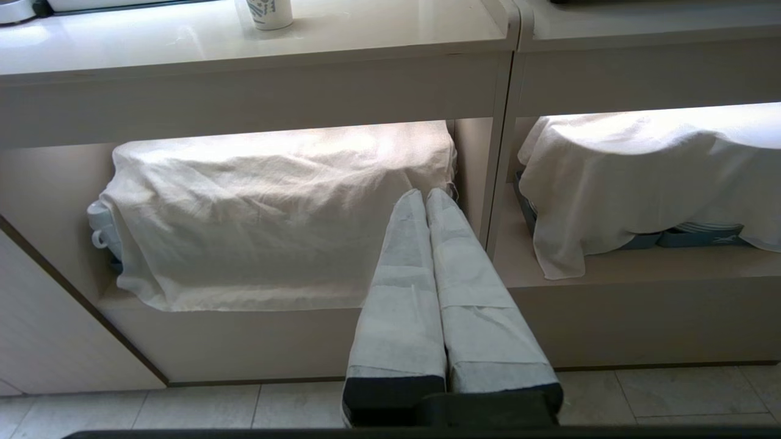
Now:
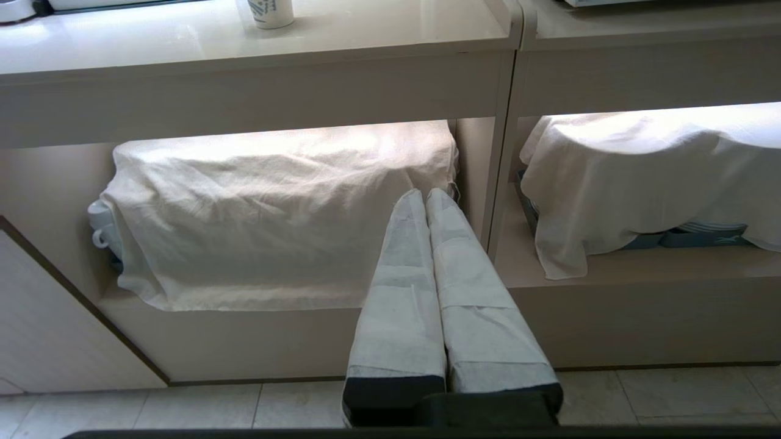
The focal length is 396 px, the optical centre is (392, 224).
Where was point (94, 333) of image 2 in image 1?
[93, 334]
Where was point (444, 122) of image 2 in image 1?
[442, 122]
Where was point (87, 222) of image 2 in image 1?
[86, 222]
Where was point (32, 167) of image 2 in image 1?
[32, 168]
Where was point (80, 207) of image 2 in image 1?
[79, 207]
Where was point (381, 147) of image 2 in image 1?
[379, 148]
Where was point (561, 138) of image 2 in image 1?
[559, 138]
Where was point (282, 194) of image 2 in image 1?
[281, 195]
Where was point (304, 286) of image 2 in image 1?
[303, 287]
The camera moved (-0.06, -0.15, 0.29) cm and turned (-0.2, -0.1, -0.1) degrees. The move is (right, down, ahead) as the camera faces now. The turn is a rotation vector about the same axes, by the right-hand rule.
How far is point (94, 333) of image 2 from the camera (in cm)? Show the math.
Match in image 1: (93, 334)
Lens distortion: small
Corrected for the turn = (93, 334) rotated by (0.2, 0.1, 0.1) degrees = (94, 332)
Shift in y = 332 - 333 = -1 px, too small to triangulate
Estimated depth ~ 88.6 cm
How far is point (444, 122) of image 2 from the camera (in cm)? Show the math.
Match in image 1: (442, 122)
Lens distortion: small
Corrected for the turn = (442, 122) rotated by (0.2, 0.1, 0.1) degrees = (443, 121)
Shift in x = 443 - 444 = -1 px, too small to triangulate
Estimated depth ~ 84.7 cm
